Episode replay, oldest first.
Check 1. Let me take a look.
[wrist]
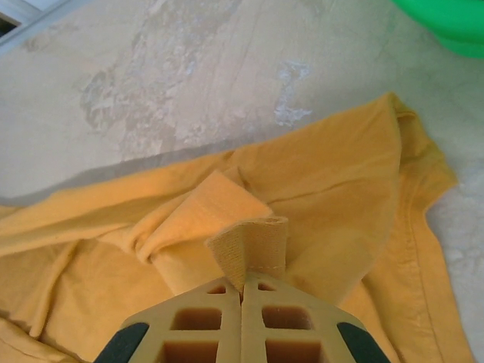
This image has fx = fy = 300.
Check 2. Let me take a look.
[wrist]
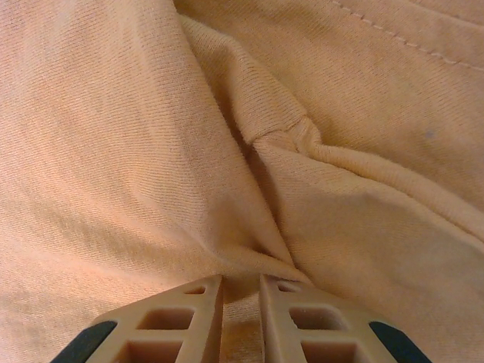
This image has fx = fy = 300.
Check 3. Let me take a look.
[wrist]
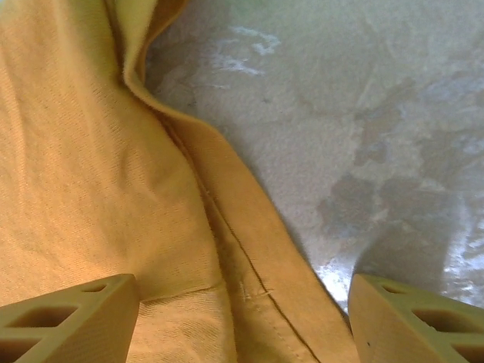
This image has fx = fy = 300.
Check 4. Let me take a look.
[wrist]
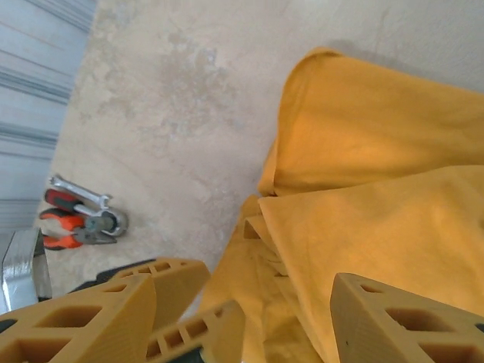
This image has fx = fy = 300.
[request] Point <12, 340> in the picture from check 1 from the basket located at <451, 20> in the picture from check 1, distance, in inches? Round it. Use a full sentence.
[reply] Point <12, 340> in the picture from check 1 and the basket located at <451, 20> in the picture from check 1 sit about 21 in from each other.
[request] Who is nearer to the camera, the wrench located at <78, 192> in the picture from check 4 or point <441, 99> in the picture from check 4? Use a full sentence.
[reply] Of the wrench located at <78, 192> in the picture from check 4 and point <441, 99> in the picture from check 4, nearest the camera position is point <441, 99> in the picture from check 4.
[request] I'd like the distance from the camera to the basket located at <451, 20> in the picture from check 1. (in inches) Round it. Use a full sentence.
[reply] The basket located at <451, 20> in the picture from check 1 is at a depth of 5 in.
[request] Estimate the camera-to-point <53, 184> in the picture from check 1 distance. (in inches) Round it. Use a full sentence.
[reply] Point <53, 184> in the picture from check 1 has a depth from the camera of 16 in.
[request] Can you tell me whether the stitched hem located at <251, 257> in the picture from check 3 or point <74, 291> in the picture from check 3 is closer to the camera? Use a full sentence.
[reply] Of the stitched hem located at <251, 257> in the picture from check 3 and point <74, 291> in the picture from check 3, nearest the camera position is point <74, 291> in the picture from check 3.
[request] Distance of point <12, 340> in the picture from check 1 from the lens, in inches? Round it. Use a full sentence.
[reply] Point <12, 340> in the picture from check 1 has a depth from the camera of 15 in.
